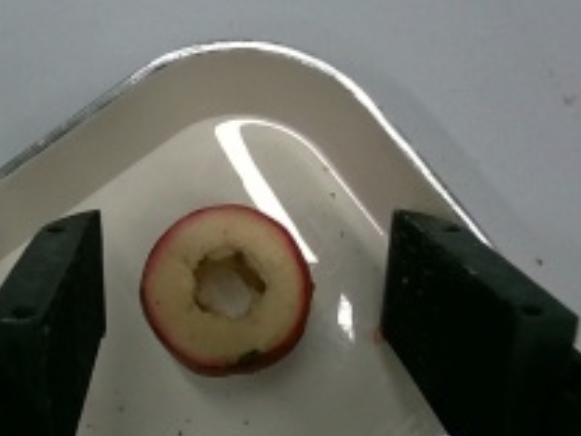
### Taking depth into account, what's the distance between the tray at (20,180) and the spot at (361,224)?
Approx. 6.6 centimetres.

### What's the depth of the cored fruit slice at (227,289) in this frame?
Approx. 10.5 centimetres.

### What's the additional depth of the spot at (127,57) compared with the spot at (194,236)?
Approx. 2.6 centimetres.

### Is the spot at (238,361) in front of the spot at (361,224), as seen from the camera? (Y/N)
Y.

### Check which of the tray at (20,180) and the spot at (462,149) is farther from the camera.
The spot at (462,149).

